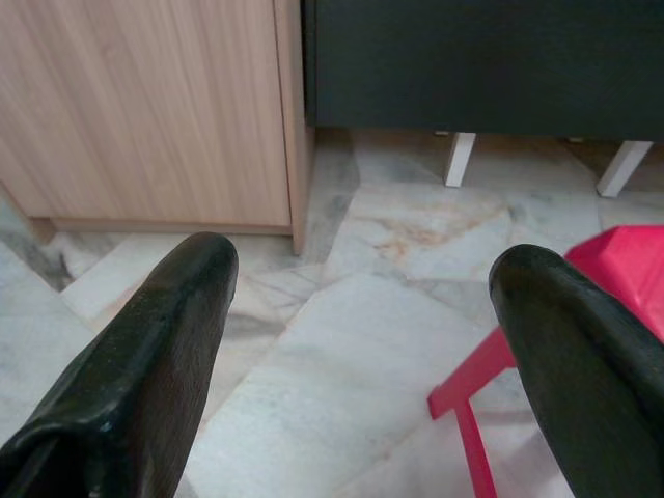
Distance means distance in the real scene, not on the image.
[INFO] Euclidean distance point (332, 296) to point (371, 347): 137 mm.
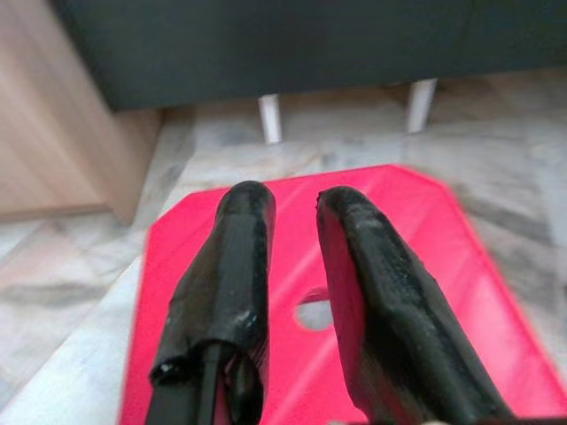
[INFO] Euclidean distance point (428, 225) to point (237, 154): 817 mm.
